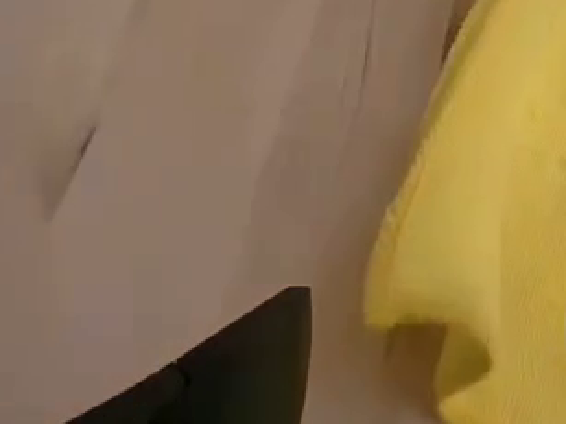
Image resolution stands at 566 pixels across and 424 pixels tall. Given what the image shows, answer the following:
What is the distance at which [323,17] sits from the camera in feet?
0.66

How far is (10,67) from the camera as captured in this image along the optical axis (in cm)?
18.0

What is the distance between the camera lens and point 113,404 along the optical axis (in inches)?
2.68

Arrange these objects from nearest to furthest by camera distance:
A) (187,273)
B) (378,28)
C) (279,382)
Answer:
(279,382) → (187,273) → (378,28)

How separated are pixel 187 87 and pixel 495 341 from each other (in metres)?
0.12

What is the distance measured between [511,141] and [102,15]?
133 mm

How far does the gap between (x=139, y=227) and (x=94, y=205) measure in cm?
1.3

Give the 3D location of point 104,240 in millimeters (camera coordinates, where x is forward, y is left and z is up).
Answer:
(166, 45, -7)

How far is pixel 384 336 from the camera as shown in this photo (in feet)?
0.54

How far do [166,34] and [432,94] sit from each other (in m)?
0.09

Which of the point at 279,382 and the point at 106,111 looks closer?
the point at 279,382

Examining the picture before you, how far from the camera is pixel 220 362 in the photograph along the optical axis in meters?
0.08

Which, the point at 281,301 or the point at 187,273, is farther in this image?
the point at 187,273

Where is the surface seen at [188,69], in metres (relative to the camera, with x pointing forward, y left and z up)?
(0.187, 0.027, 0.043)

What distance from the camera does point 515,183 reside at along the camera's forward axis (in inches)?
7.34

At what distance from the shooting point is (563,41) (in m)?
0.21

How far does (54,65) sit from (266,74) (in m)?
0.06

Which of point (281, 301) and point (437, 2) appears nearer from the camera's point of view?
point (281, 301)

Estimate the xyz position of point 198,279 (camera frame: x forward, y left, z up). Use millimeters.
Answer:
(165, 21, -18)

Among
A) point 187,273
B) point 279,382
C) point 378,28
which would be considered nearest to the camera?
point 279,382

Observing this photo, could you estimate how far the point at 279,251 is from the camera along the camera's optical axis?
0.560ft

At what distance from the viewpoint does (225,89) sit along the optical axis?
7.35 inches

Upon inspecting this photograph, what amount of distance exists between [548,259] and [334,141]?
0.08 m
